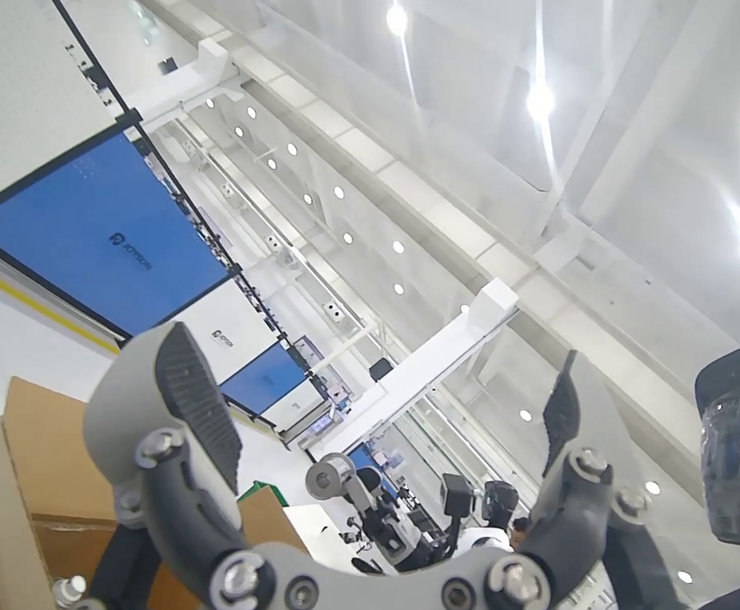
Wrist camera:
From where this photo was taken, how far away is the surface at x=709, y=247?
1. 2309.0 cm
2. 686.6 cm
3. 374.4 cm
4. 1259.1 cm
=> 3. 374.4 cm
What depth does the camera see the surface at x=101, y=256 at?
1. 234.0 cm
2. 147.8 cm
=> 1. 234.0 cm
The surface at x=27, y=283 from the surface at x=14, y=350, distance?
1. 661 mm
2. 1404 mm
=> 1. 661 mm
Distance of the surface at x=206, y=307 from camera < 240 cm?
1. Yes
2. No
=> 2. No
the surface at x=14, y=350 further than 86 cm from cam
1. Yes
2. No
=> 1. Yes
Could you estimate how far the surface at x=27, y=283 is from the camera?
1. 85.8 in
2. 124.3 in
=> 1. 85.8 in
